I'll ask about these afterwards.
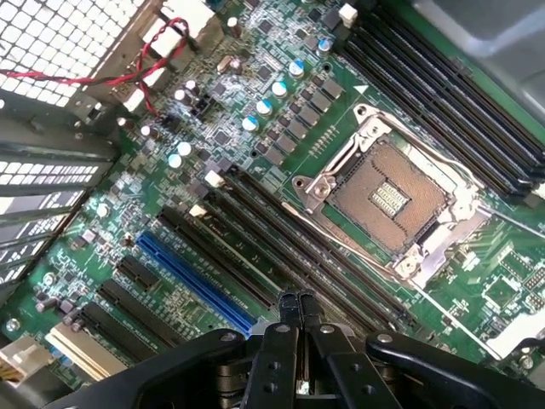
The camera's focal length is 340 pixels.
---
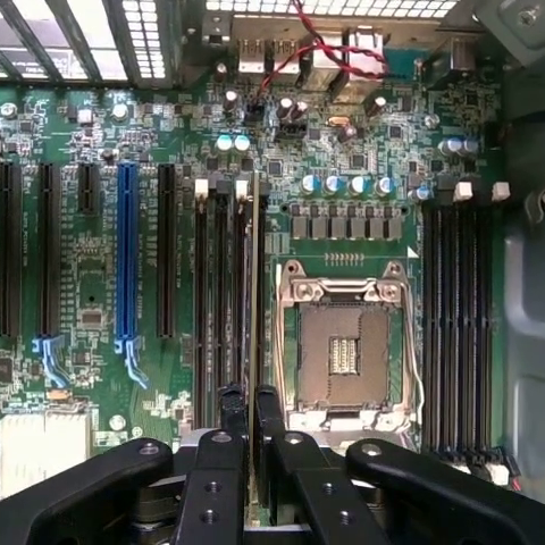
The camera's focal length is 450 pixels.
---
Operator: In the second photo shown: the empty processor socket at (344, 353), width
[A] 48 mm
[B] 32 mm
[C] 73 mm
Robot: [A] 48 mm
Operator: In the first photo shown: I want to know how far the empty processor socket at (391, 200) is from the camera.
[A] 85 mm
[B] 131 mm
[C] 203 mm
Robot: [C] 203 mm
